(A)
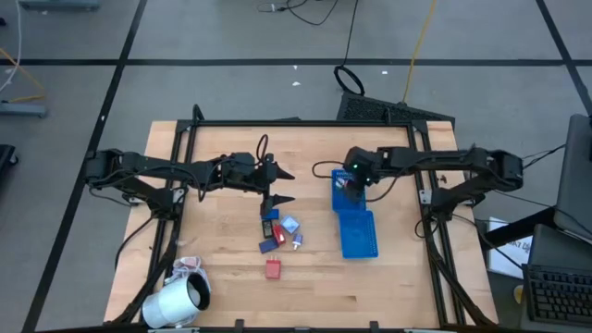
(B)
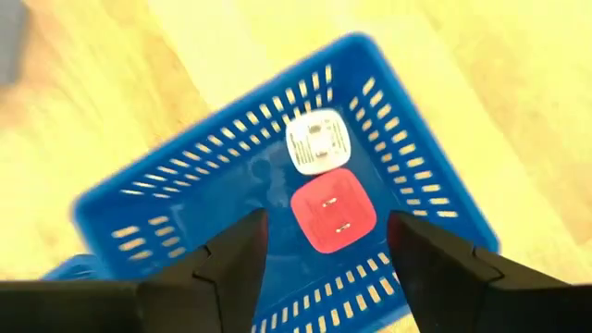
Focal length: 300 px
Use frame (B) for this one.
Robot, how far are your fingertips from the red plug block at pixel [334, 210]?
The gap between the jaw tips and the red plug block at pixel [334, 210] is about 0.030 meters.
